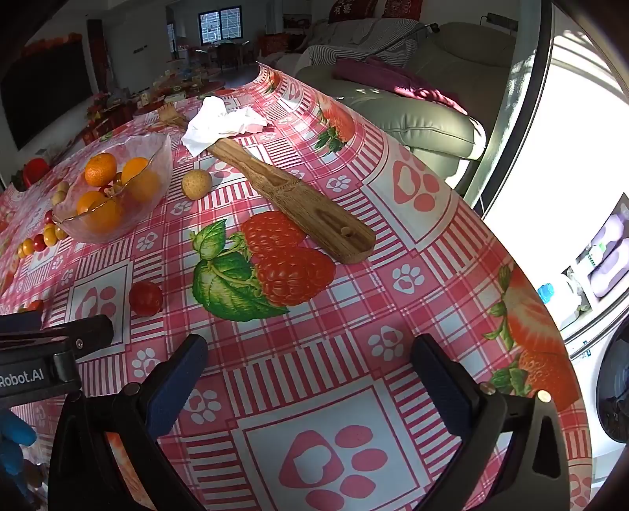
Query: Is the spot at pixel (409, 322) or is the spot at pixel (299, 132) the farther one from the camera?
Result: the spot at pixel (299, 132)
Query: Measure the straight-line distance from the spot at pixel (450, 210) to the spot at pixel (409, 322). Use millimetres. No need to be exact.
Result: 65 millimetres
Query: The spot at pixel (419, 363) or the spot at pixel (390, 109): which one is nearer the camera?
Result: the spot at pixel (419, 363)
Query: 80 millimetres: is the spot at pixel (243, 259) farther than that from the camera?
Result: yep
Query: What is the direct line distance between the spot at pixel (299, 132) and the spot at pixel (243, 259) (millimetres)? No need to be exact.
Result: 172 millimetres
